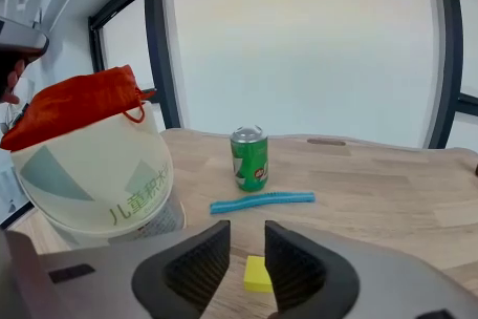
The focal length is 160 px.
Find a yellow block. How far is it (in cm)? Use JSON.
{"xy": [254, 274], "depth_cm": 13.5}
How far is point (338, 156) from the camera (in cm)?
38.3
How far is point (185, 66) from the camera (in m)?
0.930
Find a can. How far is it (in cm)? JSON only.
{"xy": [250, 158], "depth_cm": 25.8}
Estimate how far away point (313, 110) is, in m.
0.782
